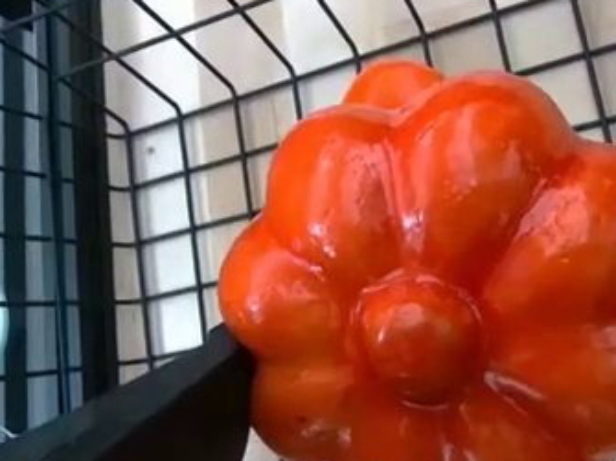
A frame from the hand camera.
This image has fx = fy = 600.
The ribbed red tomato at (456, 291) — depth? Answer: Maybe 3.3 inches.
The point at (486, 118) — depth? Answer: Maybe 3.2 inches.
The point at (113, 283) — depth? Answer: Maybe 11.0 inches.
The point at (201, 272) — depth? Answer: Maybe 10.2 inches.
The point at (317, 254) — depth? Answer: Maybe 3.5 inches.
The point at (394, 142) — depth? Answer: Maybe 3.5 inches.
